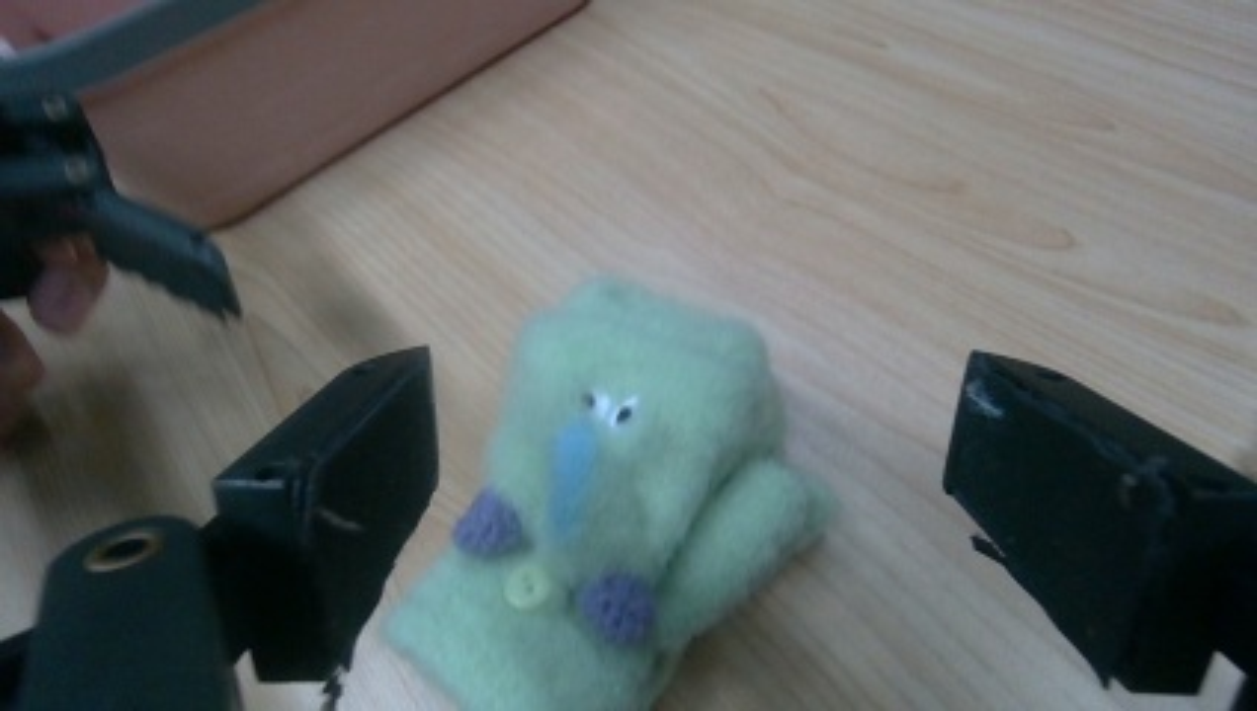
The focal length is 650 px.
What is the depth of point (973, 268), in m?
0.219
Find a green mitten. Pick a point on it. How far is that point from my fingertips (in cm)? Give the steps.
Where the fingertips would meet: at (678, 392), depth ~ 11.2 cm
Green mitten: at (638, 513), depth ~ 14.6 cm
Forward = object depth - fingertip depth = 14.6 - 11.2 = 3.4 cm
Right of the fingertips ~ -0.6 cm
Down from the fingertips ~ 3.0 cm
Distance = sqrt(forward**2 + right**2 + down**2) = sqrt(3.4**2 + (-0.6)**2 + 3.0**2) = 4.6 cm
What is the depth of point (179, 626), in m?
0.051
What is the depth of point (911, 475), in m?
0.183
